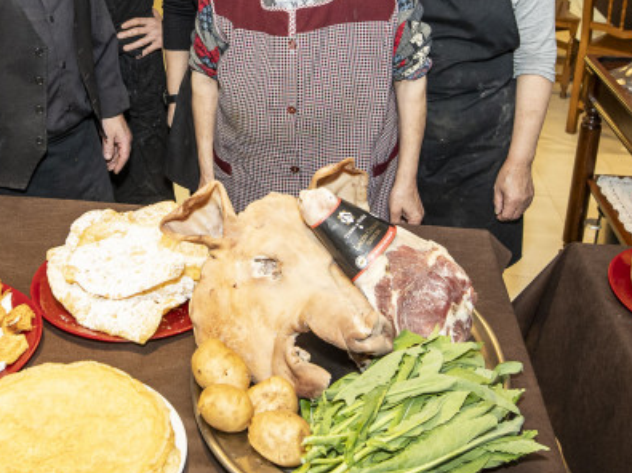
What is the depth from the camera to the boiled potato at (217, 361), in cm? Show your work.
Opposite edges: (191, 368), (248, 368)
Actual span parallel to the image plane ~ 7.7 cm
Apparent span = 248 - 191 = 57 px
Focal length ~ 830 px
Distance = focal length * actual span / apparent span = 830 * 7.7 / 57 = 112.1 cm
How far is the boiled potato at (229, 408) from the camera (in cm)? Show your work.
Opposite edges: (197, 408), (253, 408)
Actual span parallel to the image plane ~ 7.3 cm
Apparent span = 253 - 197 = 56 px
Distance = focal length * actual span / apparent span = 830 * 7.3 / 56 = 108.2 cm
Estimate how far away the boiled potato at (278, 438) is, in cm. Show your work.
Opposite edges: (247, 434), (308, 434)
Actual span parallel to the image plane ~ 7.7 cm
Apparent span = 308 - 247 = 61 px
Distance = focal length * actual span / apparent span = 830 * 7.7 / 61 = 104.8 cm
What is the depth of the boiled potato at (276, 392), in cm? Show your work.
Opposite edges: (248, 394), (296, 394)
Actual span parallel to the image plane ~ 6.3 cm
Apparent span = 296 - 248 = 48 px
Distance = focal length * actual span / apparent span = 830 * 6.3 / 48 = 108.9 cm
